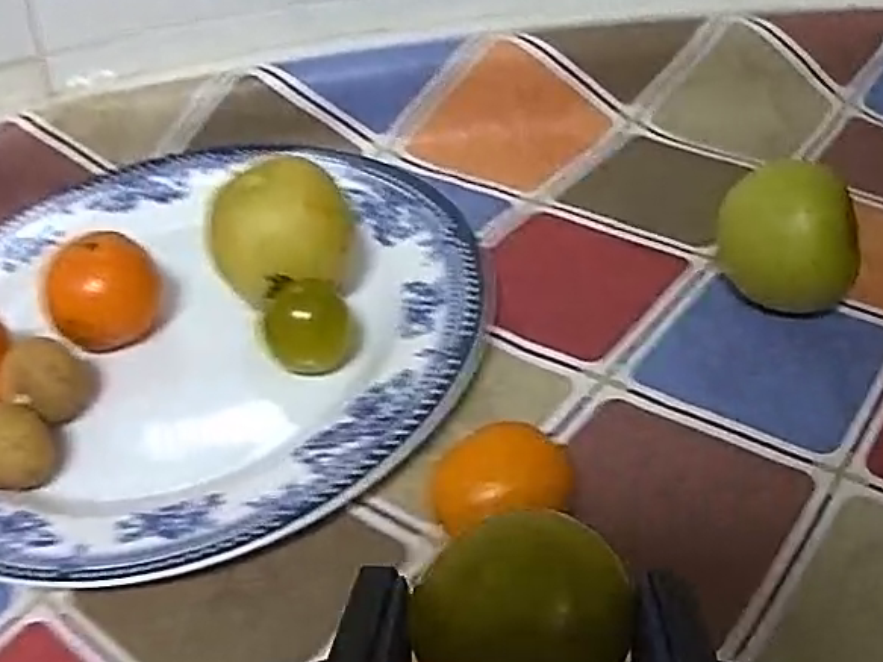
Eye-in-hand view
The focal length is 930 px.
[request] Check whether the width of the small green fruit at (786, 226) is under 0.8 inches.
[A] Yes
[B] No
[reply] B
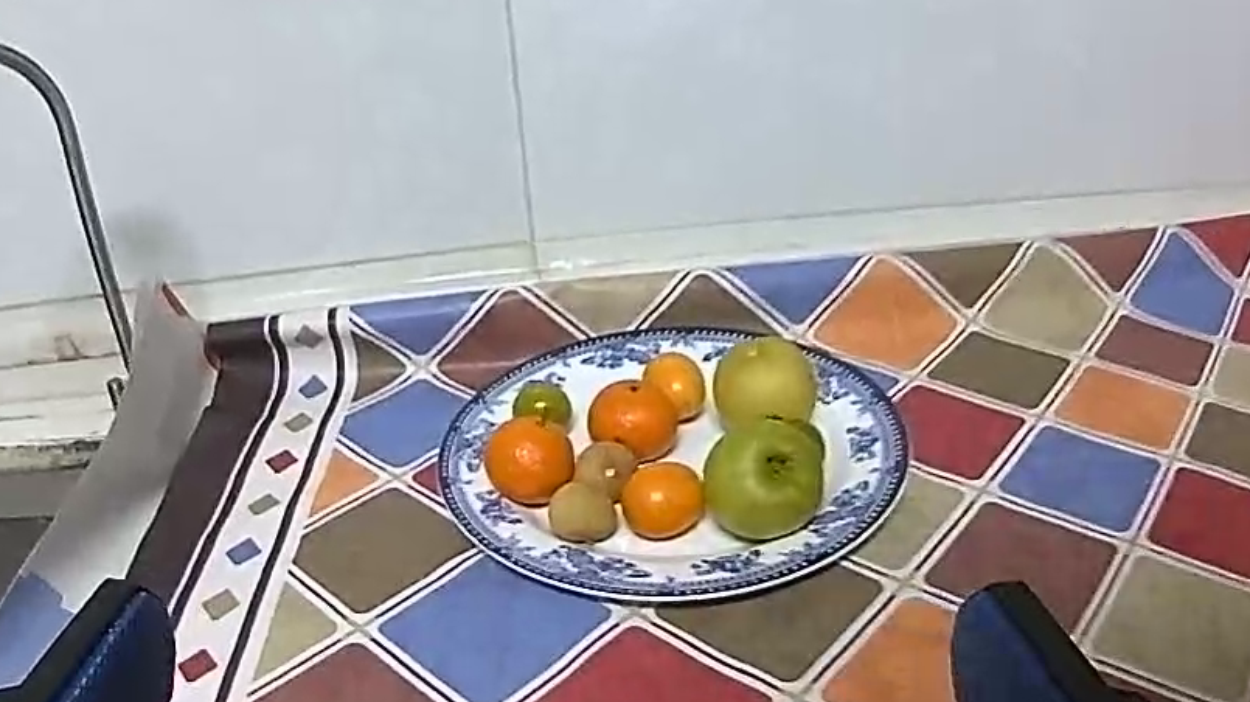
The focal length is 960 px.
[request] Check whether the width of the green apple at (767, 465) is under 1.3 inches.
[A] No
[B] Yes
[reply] A
